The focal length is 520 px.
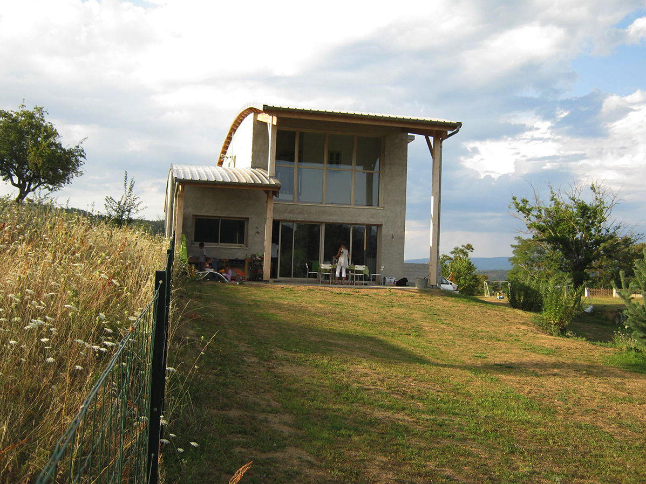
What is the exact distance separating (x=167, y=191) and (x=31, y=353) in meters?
23.2

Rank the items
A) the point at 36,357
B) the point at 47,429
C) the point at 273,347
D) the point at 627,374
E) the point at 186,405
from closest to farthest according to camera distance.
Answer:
the point at 47,429
the point at 36,357
the point at 186,405
the point at 273,347
the point at 627,374

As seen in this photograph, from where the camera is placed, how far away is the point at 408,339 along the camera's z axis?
10939 mm

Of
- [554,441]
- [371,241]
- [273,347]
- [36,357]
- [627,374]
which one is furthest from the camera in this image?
[371,241]

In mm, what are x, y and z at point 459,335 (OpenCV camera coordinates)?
(3118, 2146, 12033)

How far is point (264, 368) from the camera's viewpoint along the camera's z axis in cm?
705

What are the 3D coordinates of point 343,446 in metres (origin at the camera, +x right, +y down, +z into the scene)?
(0.20, 1.98, 5.08)

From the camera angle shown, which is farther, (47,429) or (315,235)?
(315,235)

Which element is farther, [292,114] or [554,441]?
[292,114]

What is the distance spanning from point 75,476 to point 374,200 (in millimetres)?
18169

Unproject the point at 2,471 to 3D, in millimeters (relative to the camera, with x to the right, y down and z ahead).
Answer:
(-1641, 1178, 2685)

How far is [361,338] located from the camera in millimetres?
10274

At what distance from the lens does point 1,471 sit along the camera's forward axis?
2.74 metres

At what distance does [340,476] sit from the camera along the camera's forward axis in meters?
4.48

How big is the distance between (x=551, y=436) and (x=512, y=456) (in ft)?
3.28

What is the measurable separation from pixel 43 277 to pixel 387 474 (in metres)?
3.66

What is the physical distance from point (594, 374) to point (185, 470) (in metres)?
8.28

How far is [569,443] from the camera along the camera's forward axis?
594cm

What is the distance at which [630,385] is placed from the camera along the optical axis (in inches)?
358

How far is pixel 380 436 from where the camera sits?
5446 millimetres

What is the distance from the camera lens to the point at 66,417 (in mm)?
3105

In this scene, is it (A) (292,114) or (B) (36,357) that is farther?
(A) (292,114)

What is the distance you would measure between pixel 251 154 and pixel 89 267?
14968mm
